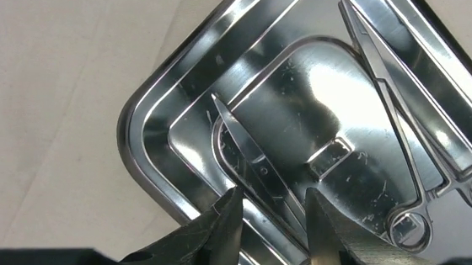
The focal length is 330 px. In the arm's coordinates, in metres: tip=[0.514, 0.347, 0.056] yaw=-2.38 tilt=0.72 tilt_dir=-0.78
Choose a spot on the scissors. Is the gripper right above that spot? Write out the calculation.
Scissors: at (459, 180)
Where the gripper would land: (275, 178)
Error right in the picture ≈ 0.100 m
Error up in the picture ≈ 0.000 m
Picture right, in the arm's axes = (cos(yaw), sin(yaw)) = (cos(-2.38), sin(-2.38)) = (-0.724, -0.690)
Picture up, in the arm's axes = (-sin(yaw), cos(yaw)) = (0.690, -0.724)
Move = error right · picture right + error up · picture up = 0.100 · (-0.724, -0.690) + 0.000 · (0.690, -0.724) = (-0.072, -0.069) m
Goal = tip + move = (0.514, 0.347) + (-0.072, -0.069) = (0.442, 0.278) m
Length of the move = √((-0.072)² + (-0.069)²) = 0.100 m
Lined up (within 0.02 m)? 0.100 ≥ 0.02, so no
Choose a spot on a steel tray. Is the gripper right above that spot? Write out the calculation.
Steel tray: at (270, 52)
Where the gripper would land: (275, 178)
Error right in the picture ≈ -0.002 m
Error up in the picture ≈ 0.065 m
Picture right, in the arm's axes = (cos(yaw), sin(yaw)) = (cos(-2.38), sin(-2.38)) = (-0.724, -0.690)
Picture up, in the arm's axes = (-sin(yaw), cos(yaw)) = (0.690, -0.724)
Move = error right · picture right + error up · picture up = -0.002 · (-0.724, -0.690) + 0.065 · (0.690, -0.724) = (0.046, -0.046) m
Goal = tip + move = (0.514, 0.347) + (0.046, -0.046) = (0.560, 0.301) m
Length of the move = √(0.046² + (-0.046)²) = 0.065 m
Lined up (within 0.02 m)? 0.065 ≥ 0.02, so no
